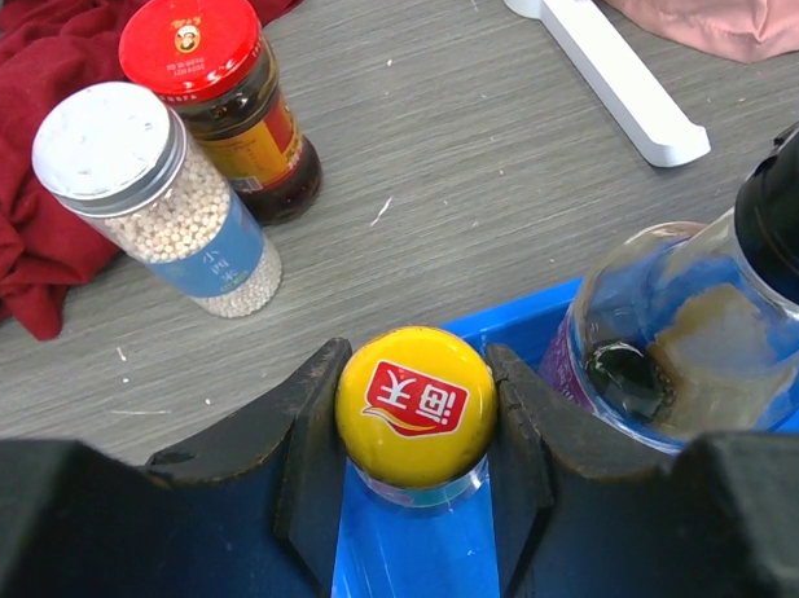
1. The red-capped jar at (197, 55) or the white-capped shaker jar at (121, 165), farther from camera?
The red-capped jar.
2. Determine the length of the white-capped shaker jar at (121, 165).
Approx. 15.0 cm.
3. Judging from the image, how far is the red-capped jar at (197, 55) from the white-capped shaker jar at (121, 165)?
Approx. 6.8 cm.
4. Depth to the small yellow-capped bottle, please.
Approx. 11.0 cm.
